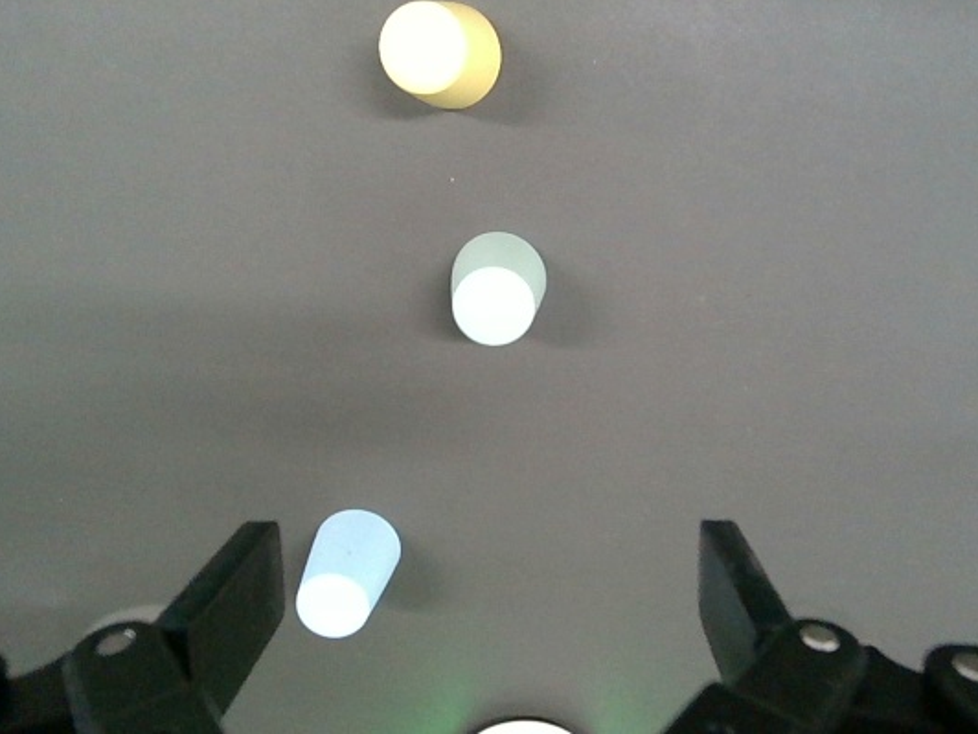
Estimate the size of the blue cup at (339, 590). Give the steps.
Actual size ≈ 10.6 cm
Edge pixels: (322, 635), (371, 512)
Size in the image = sqrt((371 - 322)^2 + (635 - 512)^2) = 132 px
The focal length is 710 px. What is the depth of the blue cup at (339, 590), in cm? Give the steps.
Distance = focal length * actual size / size in the image = 710 * 10.6 / 132 = 57.0 cm
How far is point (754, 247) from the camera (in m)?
0.561
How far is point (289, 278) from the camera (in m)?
0.570
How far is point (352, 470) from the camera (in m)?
0.609
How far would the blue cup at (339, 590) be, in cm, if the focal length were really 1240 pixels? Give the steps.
Distance = focal length * actual size / size in the image = 1240 * 10.6 / 132 = 99.6 cm
